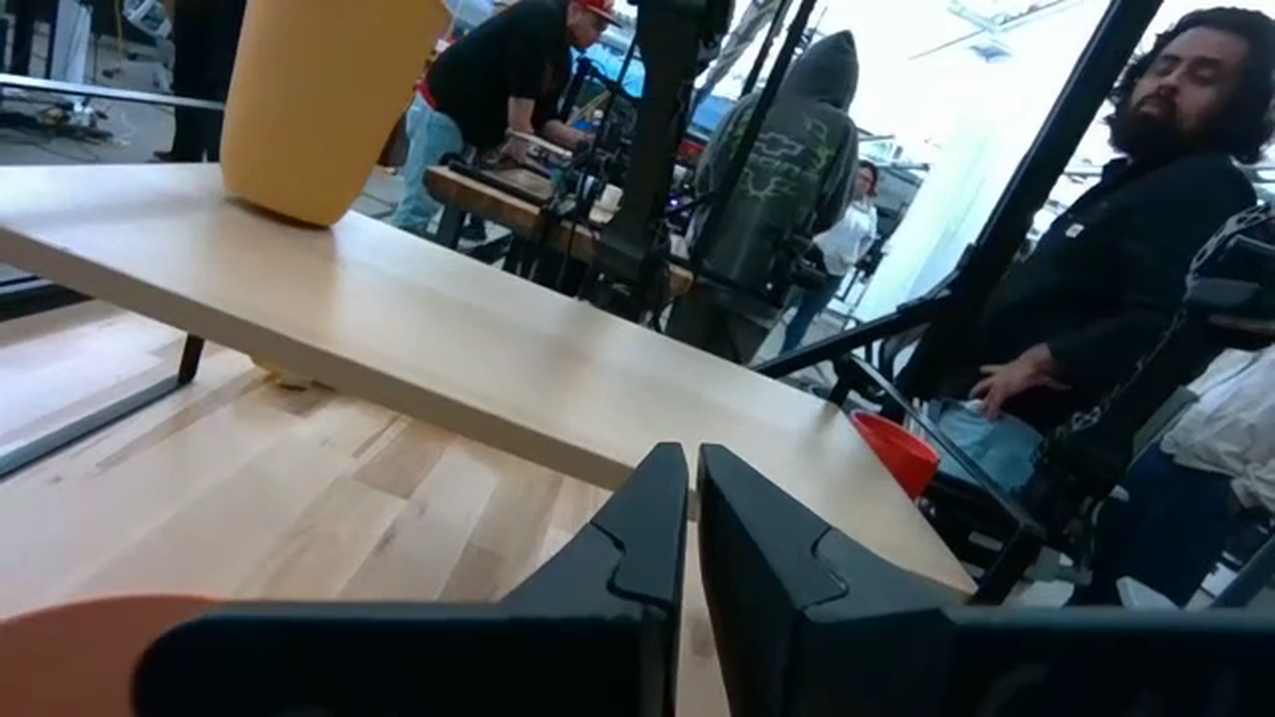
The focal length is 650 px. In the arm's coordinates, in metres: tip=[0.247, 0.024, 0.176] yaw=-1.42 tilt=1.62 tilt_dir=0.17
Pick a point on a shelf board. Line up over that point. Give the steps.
Shelf board: pixel (459, 359)
Where the gripper would land: below the picture
Error right in the picture ~ -0.070 m
Error up in the picture ~ 0.147 m
Picture right, in the arm's axes = (cos(yaw), sin(yaw)) = (cos(-1.42), sin(-1.42)) = (0.150, -0.989)
Picture up, in the arm's axes = (-sin(yaw), cos(yaw)) = (0.989, 0.150)
Move = error right * picture right + error up * picture up = -0.070 * (0.150, -0.989) + 0.147 * (0.989, 0.150) = (0.135, 0.091) m
Goal = tip + move = (0.247, 0.024) + (0.135, 0.091) = (0.382, 0.115) m
Length of the move = sqrt(0.135**2 + 0.091**2) = 0.163 m
Already lined up (within 0.02 m)? 0.163 >= 0.02, so no
